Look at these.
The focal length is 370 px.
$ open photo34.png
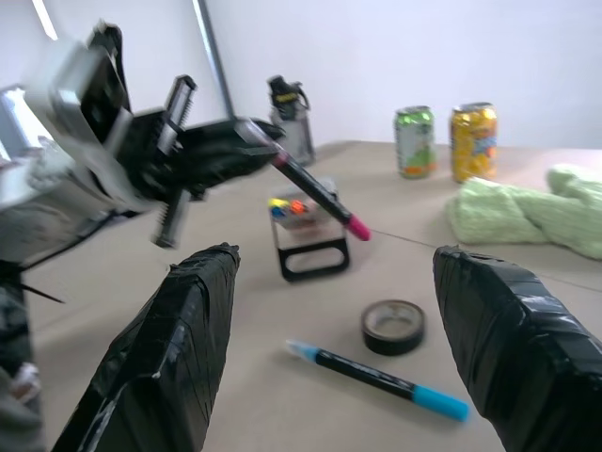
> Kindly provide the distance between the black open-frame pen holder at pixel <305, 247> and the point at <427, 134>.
301 mm
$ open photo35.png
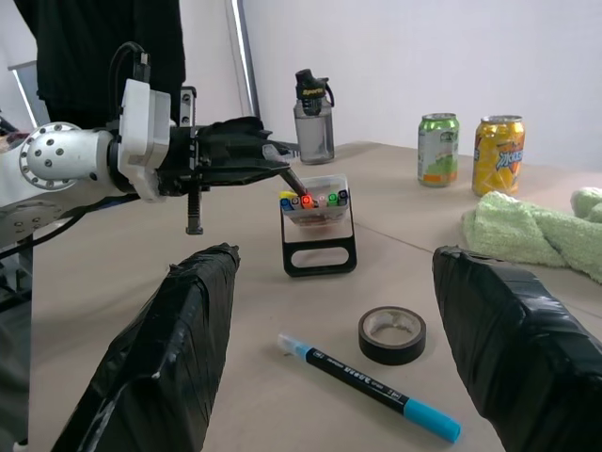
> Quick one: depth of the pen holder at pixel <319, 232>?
404 mm
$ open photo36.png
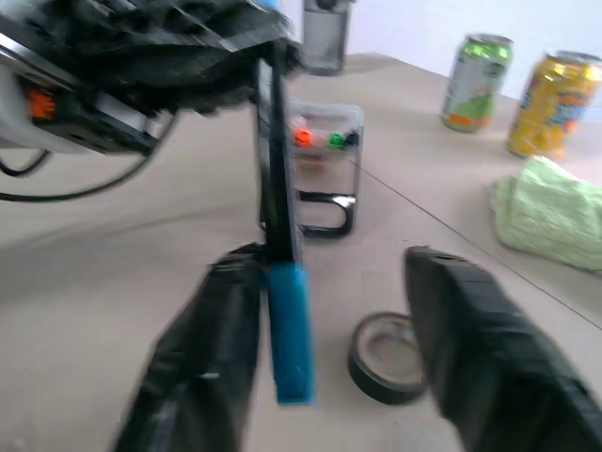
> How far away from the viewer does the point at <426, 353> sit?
84 mm
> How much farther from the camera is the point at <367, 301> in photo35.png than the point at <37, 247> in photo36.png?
56 mm
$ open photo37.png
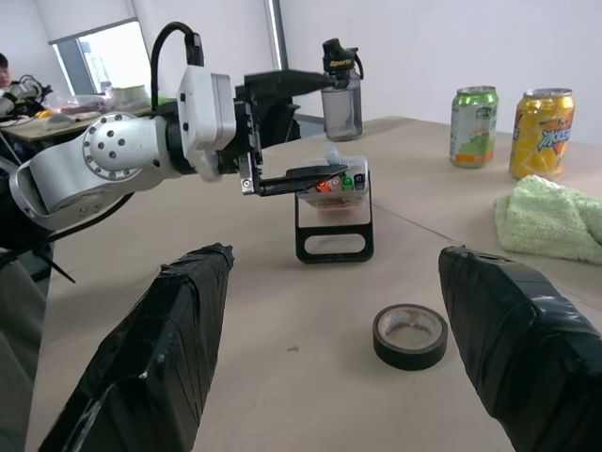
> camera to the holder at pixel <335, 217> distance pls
383 mm
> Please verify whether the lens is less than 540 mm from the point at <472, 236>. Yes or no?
yes
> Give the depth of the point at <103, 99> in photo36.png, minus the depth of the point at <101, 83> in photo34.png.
-70 mm
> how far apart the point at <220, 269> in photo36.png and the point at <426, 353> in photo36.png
52 mm
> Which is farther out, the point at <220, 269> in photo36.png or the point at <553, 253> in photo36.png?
the point at <553, 253> in photo36.png
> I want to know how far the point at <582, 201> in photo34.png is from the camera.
350 mm
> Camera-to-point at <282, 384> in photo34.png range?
282 mm
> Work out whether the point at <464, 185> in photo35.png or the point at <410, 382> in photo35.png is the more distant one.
the point at <464, 185> in photo35.png
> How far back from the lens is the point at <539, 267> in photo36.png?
277 mm
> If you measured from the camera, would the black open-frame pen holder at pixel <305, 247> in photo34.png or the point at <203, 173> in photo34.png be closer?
the point at <203, 173> in photo34.png
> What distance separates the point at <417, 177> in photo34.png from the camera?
593 mm
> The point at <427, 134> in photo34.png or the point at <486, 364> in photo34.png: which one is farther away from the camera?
the point at <427, 134> in photo34.png
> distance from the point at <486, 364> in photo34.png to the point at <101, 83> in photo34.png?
219 mm
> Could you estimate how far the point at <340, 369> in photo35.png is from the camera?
262 mm
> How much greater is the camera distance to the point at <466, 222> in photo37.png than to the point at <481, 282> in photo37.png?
322 mm
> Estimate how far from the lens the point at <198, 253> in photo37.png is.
95 mm
